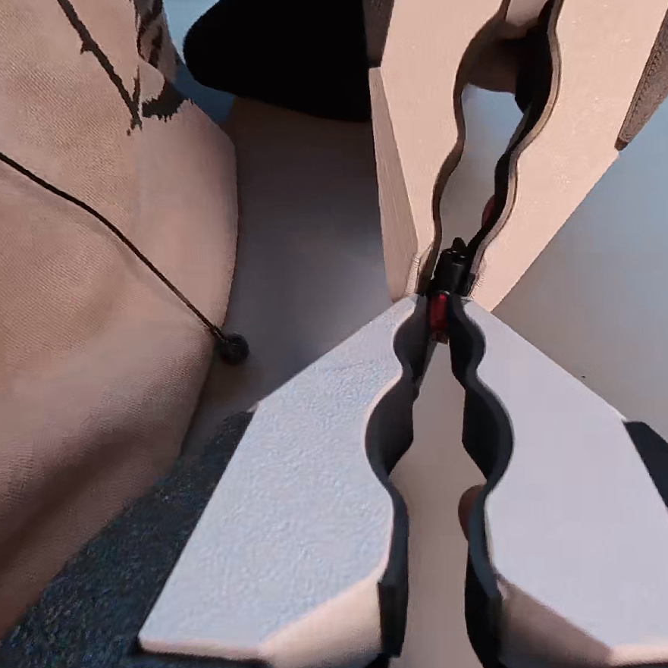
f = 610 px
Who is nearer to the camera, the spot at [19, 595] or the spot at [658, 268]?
the spot at [19, 595]

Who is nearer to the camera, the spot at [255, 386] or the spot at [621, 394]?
the spot at [621, 394]

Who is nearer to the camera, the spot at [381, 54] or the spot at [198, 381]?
the spot at [381, 54]

